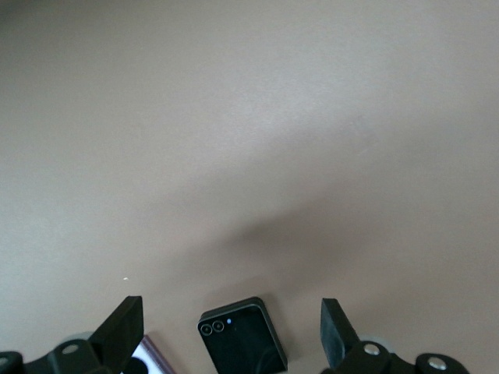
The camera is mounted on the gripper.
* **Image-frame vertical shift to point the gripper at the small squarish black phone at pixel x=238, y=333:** down
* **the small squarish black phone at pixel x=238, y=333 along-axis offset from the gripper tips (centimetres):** 13.5
